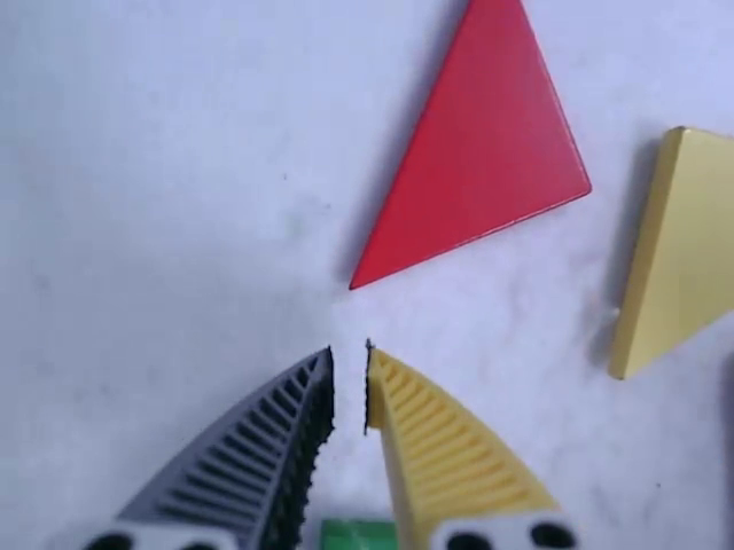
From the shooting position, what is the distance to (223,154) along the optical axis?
0.133 meters

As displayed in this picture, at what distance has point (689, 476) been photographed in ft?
0.471

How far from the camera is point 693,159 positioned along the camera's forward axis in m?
0.131

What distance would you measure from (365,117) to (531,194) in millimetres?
47

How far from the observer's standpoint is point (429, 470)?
0.090 m

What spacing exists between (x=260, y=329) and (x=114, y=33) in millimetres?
83

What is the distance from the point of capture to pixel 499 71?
0.422 feet

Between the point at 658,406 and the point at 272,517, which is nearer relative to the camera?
the point at 272,517

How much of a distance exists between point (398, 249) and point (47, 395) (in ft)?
0.319

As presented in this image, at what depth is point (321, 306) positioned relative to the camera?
136mm

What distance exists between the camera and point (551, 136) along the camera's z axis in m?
0.130

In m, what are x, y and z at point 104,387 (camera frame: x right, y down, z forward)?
(-0.068, 0.029, 0.134)

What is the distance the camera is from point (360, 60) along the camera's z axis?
0.440 feet

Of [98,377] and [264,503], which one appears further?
[98,377]

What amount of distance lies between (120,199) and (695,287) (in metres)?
0.148

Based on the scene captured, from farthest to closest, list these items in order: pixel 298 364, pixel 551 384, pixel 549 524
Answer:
pixel 551 384, pixel 298 364, pixel 549 524

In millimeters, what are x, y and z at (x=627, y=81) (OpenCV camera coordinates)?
(69, -52, 138)

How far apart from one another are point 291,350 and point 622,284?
3.55 inches

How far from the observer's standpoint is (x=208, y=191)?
133 millimetres

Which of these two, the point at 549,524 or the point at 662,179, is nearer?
the point at 549,524

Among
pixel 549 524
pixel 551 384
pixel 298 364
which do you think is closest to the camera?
pixel 549 524

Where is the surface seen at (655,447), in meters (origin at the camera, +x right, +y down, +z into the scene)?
(0.079, 0.047, 0.143)
